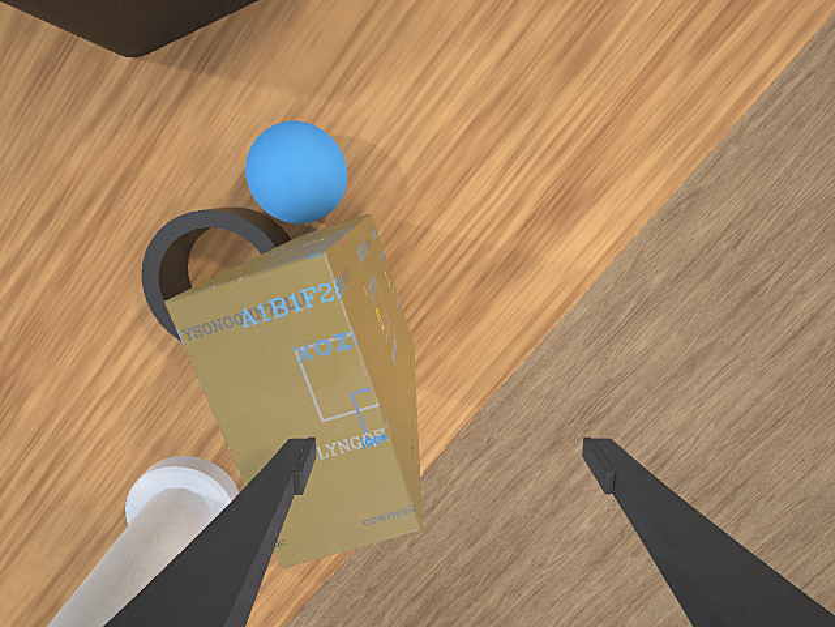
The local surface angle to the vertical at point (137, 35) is 0 degrees.
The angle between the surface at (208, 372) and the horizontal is 0 degrees.
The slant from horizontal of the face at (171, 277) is 90 degrees.
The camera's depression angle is 76 degrees.
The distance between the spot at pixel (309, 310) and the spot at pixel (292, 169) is 17.3 cm.
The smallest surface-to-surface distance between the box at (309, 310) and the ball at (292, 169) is 0.7 cm.
